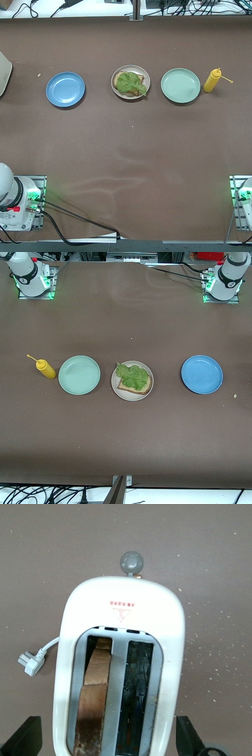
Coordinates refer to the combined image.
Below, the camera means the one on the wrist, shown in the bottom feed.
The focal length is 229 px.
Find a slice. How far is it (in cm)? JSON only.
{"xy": [94, 709], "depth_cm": 16.3}
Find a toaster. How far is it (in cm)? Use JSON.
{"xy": [120, 615], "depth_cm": 22.1}
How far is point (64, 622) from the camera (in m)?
0.228
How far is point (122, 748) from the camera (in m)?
0.248
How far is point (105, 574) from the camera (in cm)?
37.6
